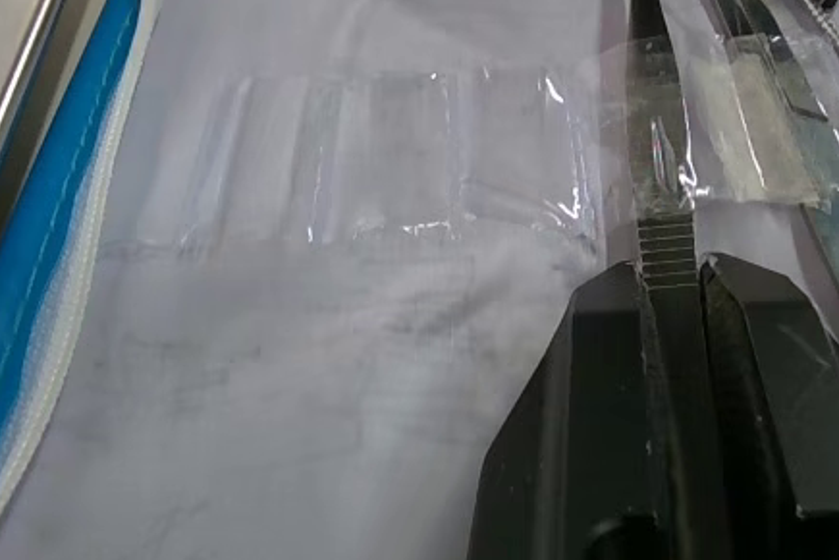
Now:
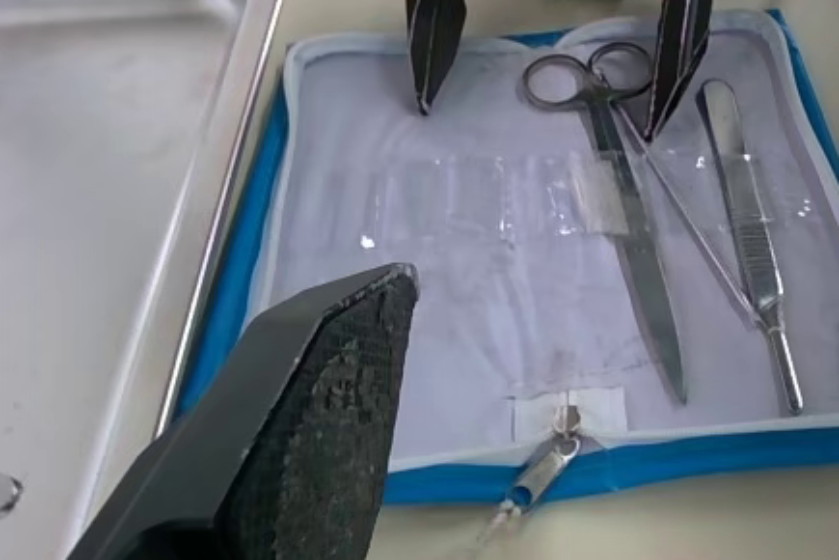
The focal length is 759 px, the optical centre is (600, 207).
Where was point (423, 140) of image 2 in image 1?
[406, 28]
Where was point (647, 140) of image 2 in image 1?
[826, 7]
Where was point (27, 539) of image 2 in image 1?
out of view
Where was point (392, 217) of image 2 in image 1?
[349, 181]
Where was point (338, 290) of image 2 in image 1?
on the gripper
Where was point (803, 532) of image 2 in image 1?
out of view
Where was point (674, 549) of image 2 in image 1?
out of view
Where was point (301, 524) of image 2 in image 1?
on the gripper
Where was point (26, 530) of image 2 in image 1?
out of view
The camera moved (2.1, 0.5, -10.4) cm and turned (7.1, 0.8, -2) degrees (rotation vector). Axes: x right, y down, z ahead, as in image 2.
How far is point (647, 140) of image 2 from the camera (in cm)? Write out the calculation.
Same point in image 1: (826, 7)
Lens distortion: small
Corrected for the turn = (826, 7) rotated by (-7.1, -0.8, 2) degrees = (814, 113)
Shift in x = 814 - 647 = 167 px
Pixels from centre = 814 - 600 = 214 px
Depth = (focal length × move right - pixels from centre × move ahead) / shift = (759 × 2.1 - 214 × (-10.4)) / 167 = (1593.9 - (-2225.6)) / 167 = 3819.5 / 167 = 22.9 cm
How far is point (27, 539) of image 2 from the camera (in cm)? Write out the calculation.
Same point in image 1: out of view, so can't triangulate
Estimated depth ≈ 16.6 cm
